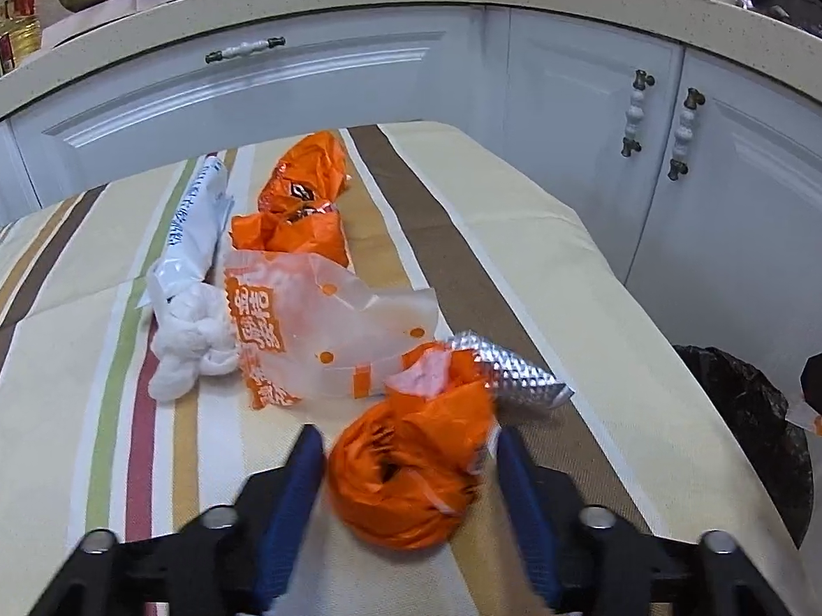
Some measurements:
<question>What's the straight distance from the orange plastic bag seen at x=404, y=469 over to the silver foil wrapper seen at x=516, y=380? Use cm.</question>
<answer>5.0cm</answer>
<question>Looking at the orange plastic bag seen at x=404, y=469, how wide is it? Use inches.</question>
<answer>1.4in</answer>
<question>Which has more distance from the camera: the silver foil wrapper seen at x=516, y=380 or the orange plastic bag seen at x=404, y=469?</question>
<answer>The silver foil wrapper</answer>
